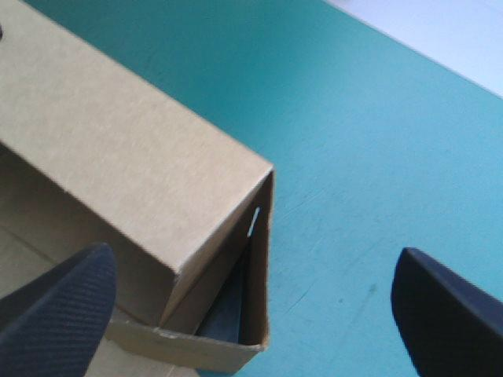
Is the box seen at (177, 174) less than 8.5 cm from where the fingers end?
No.

